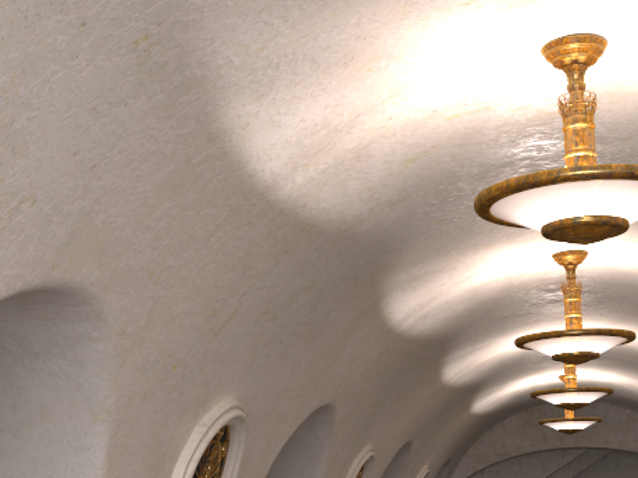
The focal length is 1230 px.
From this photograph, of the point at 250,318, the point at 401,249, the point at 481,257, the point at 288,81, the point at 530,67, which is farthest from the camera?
the point at 481,257

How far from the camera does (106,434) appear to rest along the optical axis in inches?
252

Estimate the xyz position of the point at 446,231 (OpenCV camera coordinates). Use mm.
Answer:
(917, -51, 8891)

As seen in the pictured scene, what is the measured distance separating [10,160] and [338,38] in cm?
156

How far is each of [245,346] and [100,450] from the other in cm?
168

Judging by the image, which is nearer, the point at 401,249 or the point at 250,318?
the point at 250,318

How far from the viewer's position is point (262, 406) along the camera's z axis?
9023mm

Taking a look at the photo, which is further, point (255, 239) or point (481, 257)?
point (481, 257)

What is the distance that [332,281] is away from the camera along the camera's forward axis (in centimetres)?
842

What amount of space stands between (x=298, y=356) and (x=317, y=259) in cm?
155

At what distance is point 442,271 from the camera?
10.0m

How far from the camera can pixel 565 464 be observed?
2496 centimetres

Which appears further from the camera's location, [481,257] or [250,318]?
[481,257]

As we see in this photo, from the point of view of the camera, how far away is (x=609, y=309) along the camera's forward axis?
13355 millimetres

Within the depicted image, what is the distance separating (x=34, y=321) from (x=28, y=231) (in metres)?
1.20

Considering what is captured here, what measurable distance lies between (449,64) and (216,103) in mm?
1323

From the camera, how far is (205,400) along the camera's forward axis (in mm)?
7727

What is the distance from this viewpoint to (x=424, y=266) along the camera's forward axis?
957 cm

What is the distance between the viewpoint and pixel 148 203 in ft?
17.8

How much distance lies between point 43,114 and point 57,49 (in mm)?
303

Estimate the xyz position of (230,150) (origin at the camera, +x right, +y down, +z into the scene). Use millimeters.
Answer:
(-402, -394, 5620)

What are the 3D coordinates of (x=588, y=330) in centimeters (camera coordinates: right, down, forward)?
(217, 74, 992)

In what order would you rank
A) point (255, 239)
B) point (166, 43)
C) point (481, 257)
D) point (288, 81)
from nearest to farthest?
point (166, 43) < point (288, 81) < point (255, 239) < point (481, 257)
